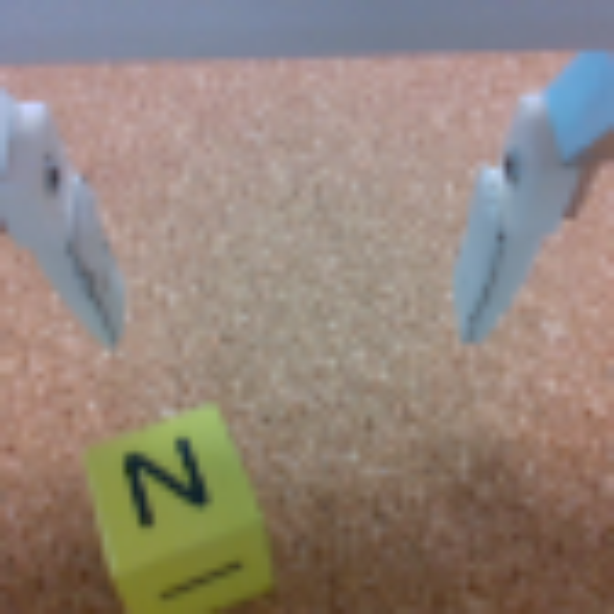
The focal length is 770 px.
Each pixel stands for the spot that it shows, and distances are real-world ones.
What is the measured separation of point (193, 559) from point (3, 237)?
16.7 centimetres

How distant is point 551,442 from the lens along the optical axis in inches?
8.83

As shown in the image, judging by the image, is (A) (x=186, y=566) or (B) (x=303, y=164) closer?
(A) (x=186, y=566)

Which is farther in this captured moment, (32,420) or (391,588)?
(32,420)

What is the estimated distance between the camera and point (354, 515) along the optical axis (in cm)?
20.9

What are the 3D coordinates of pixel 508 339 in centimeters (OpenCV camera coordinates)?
(6.3, 1.0, 25.0)

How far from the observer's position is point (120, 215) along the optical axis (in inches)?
11.53

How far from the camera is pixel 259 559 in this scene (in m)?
0.181

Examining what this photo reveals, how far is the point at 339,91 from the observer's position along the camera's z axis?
0.347 meters

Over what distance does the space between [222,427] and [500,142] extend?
7.65 inches

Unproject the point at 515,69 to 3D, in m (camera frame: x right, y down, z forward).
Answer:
(0.092, -0.109, 0.354)

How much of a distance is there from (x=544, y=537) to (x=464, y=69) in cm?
22.9

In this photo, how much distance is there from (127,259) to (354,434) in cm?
10.9

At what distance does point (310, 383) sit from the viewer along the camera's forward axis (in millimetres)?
238

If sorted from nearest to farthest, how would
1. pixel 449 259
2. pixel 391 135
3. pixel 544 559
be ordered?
pixel 544 559 < pixel 449 259 < pixel 391 135

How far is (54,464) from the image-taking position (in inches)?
8.70

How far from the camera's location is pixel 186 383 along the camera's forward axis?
23.9 cm

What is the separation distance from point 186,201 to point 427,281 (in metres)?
0.099

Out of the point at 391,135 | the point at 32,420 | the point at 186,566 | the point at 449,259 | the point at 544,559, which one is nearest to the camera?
the point at 186,566

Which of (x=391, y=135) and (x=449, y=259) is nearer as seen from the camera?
(x=449, y=259)

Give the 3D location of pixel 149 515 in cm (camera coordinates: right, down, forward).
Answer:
(-3.6, 4.6, 17.1)

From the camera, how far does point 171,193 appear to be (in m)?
0.301

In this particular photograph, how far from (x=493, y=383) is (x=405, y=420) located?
31 mm
